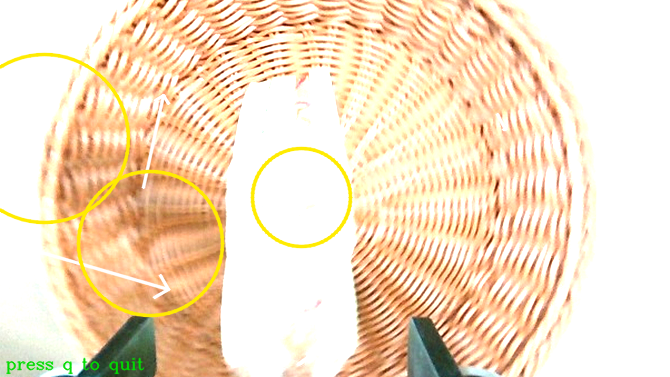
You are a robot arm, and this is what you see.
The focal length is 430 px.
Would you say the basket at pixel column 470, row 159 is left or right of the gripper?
Right.

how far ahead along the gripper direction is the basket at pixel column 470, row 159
About 10.7 centimetres.

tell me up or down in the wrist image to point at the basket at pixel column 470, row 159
Up.

